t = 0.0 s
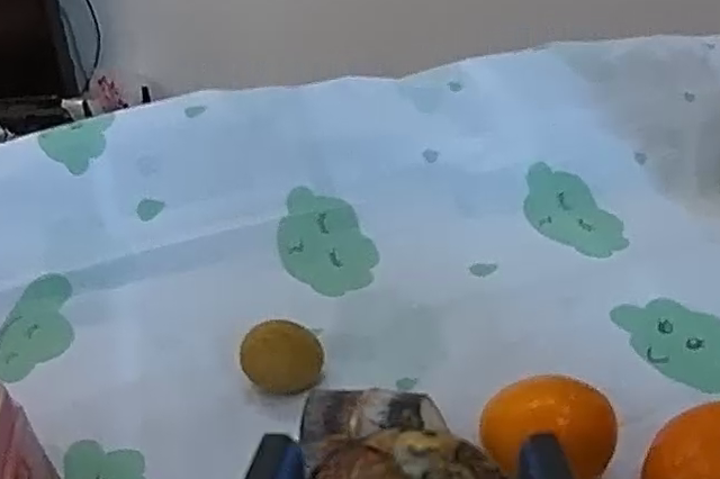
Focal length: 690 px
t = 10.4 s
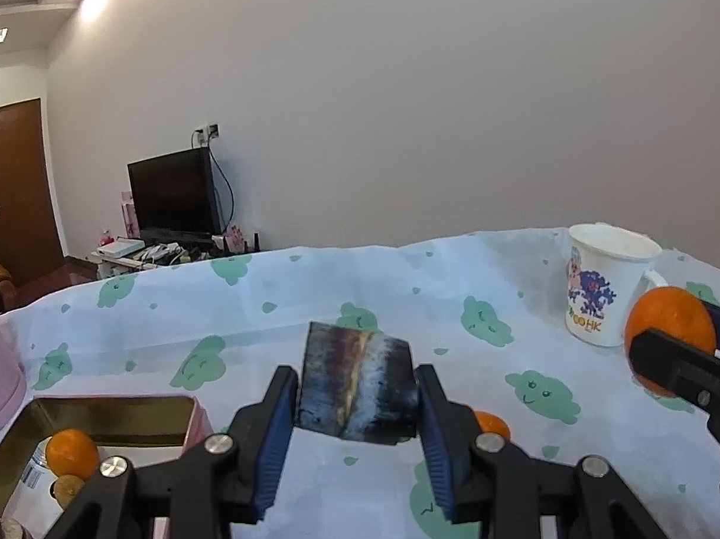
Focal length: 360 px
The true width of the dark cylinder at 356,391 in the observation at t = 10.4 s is 3.4 cm.
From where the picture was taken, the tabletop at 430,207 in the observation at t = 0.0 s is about 33.4 cm away.
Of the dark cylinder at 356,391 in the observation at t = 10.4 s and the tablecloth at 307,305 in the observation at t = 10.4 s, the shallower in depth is the dark cylinder.
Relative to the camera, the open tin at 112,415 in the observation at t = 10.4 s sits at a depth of 18.7 cm.
